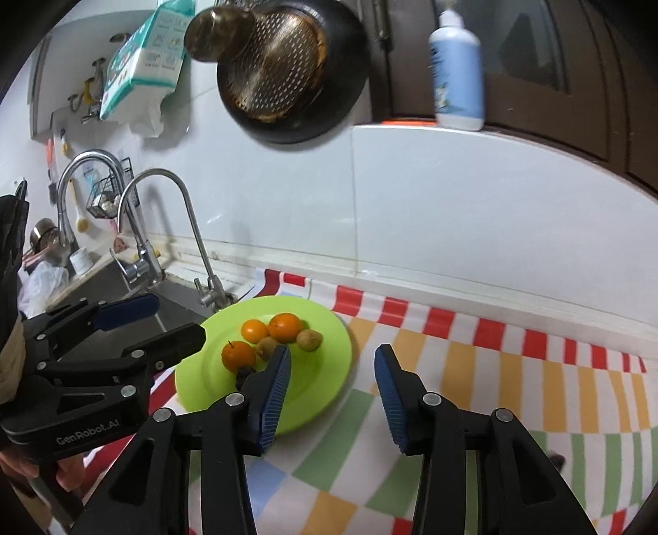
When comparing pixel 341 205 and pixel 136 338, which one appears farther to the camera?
pixel 136 338

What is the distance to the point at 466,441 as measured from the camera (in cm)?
6.0

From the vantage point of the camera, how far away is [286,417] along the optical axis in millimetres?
218

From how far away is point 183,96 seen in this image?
31.6cm

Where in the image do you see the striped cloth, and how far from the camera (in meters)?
(514, 371), 0.241 meters

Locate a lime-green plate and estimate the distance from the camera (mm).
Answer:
(321, 395), 236 mm

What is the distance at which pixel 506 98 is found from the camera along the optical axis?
202 millimetres

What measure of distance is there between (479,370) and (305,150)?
356 millimetres

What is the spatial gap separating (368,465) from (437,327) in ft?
0.659

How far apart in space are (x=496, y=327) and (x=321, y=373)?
23.7 centimetres

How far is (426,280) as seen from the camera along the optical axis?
0.330 m

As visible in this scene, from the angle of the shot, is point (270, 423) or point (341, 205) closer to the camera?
point (270, 423)

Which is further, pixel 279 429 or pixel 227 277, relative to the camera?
pixel 227 277

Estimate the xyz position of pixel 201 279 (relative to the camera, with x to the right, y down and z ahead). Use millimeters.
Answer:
(-277, -8, 485)

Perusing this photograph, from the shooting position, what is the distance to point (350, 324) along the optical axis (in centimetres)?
34.4

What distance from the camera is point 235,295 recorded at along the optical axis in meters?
0.429

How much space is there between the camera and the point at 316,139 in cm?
28.8

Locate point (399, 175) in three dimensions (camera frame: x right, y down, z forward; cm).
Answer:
(7.8, -12.7, 27.2)

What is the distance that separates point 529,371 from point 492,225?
190 millimetres
